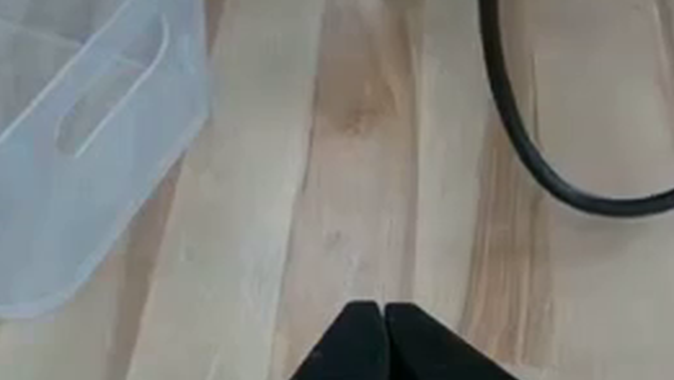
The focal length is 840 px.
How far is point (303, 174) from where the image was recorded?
305 mm

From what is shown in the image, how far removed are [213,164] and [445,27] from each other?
0.12m

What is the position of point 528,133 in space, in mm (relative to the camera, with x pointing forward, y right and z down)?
(312, 70, -21)

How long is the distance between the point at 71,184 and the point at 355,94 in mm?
123

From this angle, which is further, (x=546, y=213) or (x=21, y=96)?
(x=21, y=96)

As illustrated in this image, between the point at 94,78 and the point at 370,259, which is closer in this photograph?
the point at 94,78

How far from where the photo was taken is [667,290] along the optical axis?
0.871 feet

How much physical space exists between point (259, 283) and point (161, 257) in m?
0.04

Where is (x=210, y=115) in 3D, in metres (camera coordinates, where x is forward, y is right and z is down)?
(0.327, -0.049, -0.029)

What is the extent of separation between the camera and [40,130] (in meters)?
0.23

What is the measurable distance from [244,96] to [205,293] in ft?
0.30

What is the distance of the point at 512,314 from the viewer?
0.865 feet

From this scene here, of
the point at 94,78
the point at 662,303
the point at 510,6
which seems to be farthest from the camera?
the point at 510,6

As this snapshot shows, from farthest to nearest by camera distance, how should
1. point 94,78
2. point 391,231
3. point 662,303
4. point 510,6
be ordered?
point 510,6
point 391,231
point 662,303
point 94,78

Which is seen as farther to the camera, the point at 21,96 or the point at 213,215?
the point at 21,96

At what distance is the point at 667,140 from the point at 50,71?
9.61 inches

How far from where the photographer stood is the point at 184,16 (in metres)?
0.28

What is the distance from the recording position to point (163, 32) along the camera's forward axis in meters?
0.27

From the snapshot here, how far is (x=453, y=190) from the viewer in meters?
0.30

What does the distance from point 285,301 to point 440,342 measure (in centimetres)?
18.2

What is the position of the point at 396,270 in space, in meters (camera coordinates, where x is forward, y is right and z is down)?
(0.276, 0.019, 0.026)

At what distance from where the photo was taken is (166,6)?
0.26 m

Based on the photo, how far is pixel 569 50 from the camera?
0.34 m
